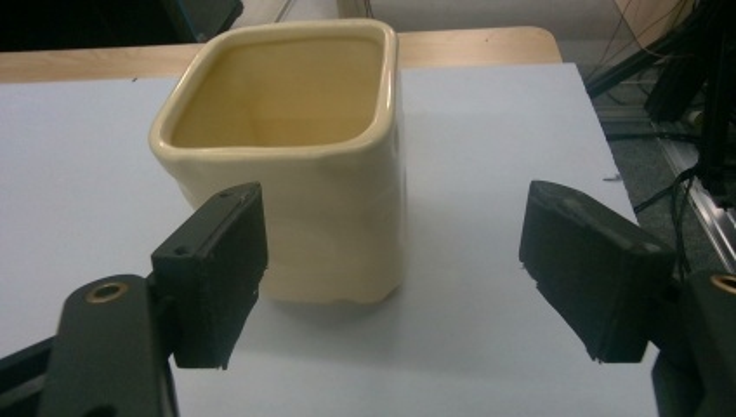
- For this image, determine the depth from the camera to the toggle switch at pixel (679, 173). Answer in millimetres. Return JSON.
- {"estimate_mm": null}
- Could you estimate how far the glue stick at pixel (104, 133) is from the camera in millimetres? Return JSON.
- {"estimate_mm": null}
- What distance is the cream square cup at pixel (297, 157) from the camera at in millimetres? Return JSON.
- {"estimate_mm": 112}
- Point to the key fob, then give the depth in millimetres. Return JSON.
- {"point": null, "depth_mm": null}
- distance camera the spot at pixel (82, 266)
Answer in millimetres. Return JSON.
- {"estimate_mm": 232}
